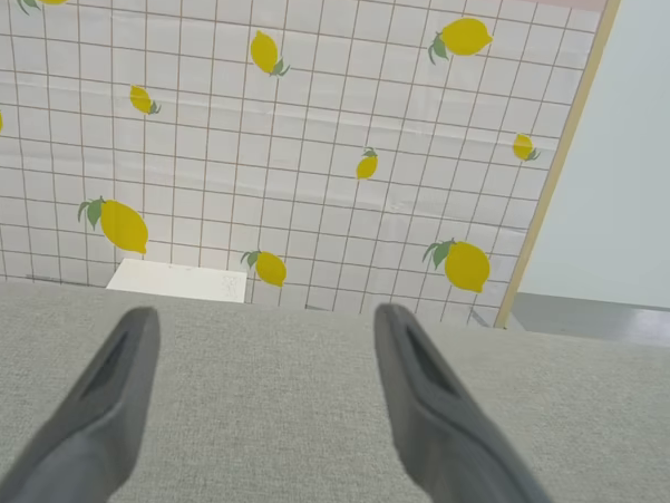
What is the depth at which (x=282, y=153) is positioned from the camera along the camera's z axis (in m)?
0.845

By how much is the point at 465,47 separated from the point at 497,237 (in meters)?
0.301

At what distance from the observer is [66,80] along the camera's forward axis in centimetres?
75.9

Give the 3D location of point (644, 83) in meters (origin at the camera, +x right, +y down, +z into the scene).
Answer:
(0.525, -0.288, 1.041)

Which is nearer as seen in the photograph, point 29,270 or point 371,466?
point 371,466

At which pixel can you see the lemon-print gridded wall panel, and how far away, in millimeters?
(202, 126), 813 millimeters

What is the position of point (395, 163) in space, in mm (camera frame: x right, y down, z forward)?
(87, -135, 873)

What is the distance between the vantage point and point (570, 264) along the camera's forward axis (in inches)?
46.23

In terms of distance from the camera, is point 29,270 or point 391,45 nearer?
point 391,45

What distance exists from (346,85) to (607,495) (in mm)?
653

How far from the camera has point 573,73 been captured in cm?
85.1

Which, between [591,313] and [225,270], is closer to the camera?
[225,270]

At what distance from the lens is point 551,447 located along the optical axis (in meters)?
0.317

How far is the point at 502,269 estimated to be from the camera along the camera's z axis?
3.176ft

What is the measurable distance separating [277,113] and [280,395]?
587 mm

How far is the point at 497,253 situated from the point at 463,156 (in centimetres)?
18.1

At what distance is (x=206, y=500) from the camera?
0.235 metres

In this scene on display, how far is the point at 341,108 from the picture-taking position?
83.0 centimetres
